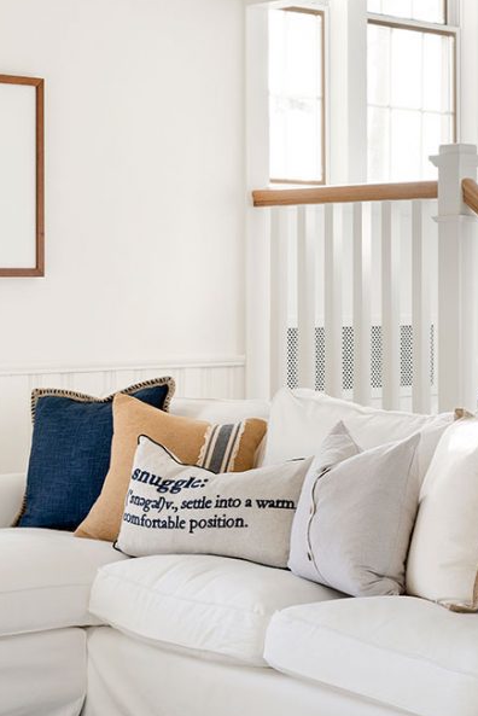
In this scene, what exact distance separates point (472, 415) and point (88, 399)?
1.42 m

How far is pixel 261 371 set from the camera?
5.92 metres

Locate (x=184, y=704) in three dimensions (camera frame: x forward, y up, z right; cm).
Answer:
(354, -81, -13)

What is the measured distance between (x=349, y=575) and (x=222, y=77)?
115 inches

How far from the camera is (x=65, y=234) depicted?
5.38 m

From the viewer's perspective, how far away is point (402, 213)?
645 centimetres

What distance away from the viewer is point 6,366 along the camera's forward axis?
5.23 metres

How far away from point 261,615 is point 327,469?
44 centimetres

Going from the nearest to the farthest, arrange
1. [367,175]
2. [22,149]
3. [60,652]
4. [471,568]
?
[471,568] → [60,652] → [22,149] → [367,175]

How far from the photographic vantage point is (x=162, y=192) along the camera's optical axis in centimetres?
564

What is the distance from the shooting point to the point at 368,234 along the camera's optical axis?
18.1 feet

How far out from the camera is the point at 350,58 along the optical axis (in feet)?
20.8

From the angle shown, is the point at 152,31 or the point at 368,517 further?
the point at 152,31

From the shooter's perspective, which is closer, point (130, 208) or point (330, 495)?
point (330, 495)

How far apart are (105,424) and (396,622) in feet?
5.22

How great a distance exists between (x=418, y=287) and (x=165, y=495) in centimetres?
173

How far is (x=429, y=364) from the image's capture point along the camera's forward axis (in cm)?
529

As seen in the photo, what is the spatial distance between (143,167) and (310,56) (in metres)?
1.17

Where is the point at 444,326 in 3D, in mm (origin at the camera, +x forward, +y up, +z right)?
(5158, 109, 717)

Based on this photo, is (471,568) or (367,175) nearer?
(471,568)

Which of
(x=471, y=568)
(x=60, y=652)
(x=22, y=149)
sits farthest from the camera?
(x=22, y=149)

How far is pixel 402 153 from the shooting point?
6.70 metres

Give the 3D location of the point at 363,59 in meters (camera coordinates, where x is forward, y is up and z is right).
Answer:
(6.37, 1.29, 0.54)
